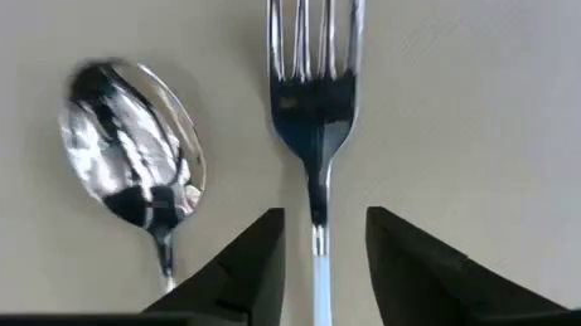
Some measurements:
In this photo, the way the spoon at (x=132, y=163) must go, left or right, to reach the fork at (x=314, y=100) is right.
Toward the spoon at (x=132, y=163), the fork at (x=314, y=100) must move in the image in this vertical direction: down.
